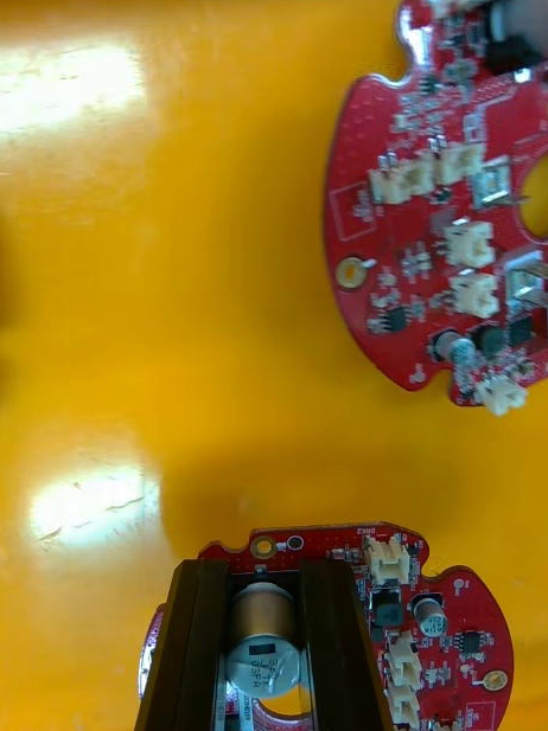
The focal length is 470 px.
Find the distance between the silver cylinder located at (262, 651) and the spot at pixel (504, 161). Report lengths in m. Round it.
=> 0.11
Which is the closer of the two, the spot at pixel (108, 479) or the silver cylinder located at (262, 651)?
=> silver cylinder located at (262, 651)
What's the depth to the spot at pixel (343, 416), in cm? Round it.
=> 13
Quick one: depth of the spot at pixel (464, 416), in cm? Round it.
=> 13
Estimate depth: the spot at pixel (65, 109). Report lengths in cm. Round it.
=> 9
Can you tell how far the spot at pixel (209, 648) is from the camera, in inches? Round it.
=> 3
